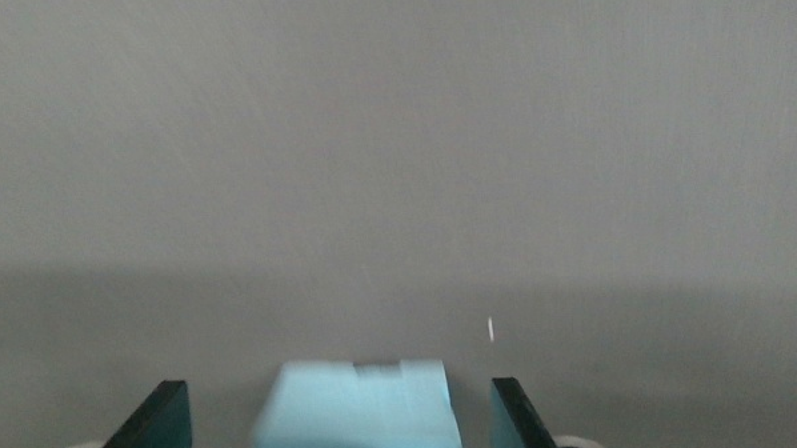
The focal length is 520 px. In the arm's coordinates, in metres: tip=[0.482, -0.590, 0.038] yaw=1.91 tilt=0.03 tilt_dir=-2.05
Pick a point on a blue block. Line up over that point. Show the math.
Blue block: at (357, 444)
Going straight down, the gripper lands at: (344, 402)
Offset right in the image ≈ 0.006 m
Offset up in the image ≈ -0.005 m
Image right, in the arm's axes = (cos(yaw), sin(yaw)) = (cos(1.91), sin(1.91)) = (-0.333, 0.943)
Image up, in the arm's axes = (-sin(yaw), cos(yaw)) = (-0.943, -0.333)
Move = offset right × image right + offset up × image up = 0.006 × (-0.333, 0.943) + (-0.005) × (-0.943, -0.333) = (0.003, 0.007) m
New position = tip + move = (0.482, -0.590) + (0.003, 0.007) = (0.485, -0.583) m
Distance to move = √(0.003² + 0.007²) = 0.008 m
Lined up already (within 0.02 m)? 0.008 < 0.02, so yes
